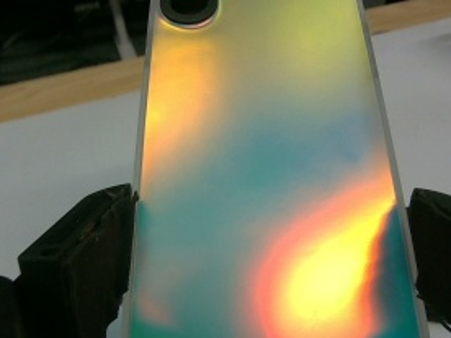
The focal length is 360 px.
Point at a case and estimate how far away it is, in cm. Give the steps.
Position in the image: (267, 188)
Opposite edges: (139, 195), (401, 195)
Apparent span = 401 - 139 = 262 px
Physical span ≈ 6.8 cm
Distance = focal length × physical span / apparent span = 360 × 6.8 / 262 = 9.3 cm
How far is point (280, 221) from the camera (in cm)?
9.0
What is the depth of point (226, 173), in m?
0.092
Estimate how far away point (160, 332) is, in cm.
8.6
